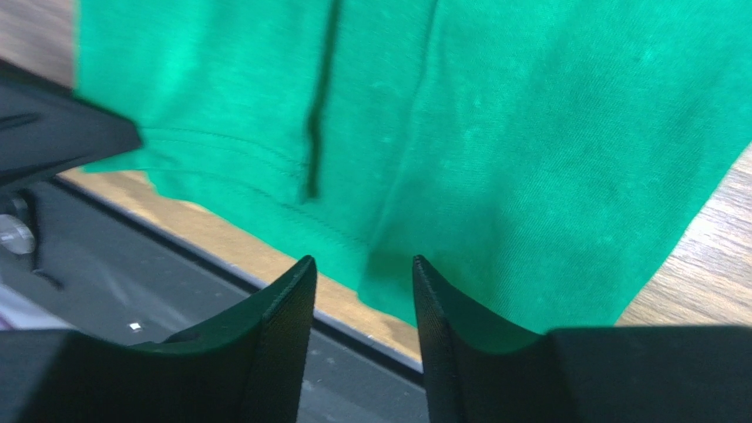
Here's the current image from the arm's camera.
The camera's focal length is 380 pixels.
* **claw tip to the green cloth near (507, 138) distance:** 0.07 m
